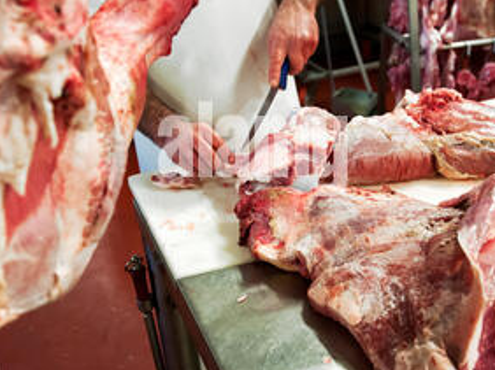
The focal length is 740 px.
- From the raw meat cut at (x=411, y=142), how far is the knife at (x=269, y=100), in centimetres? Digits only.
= 35
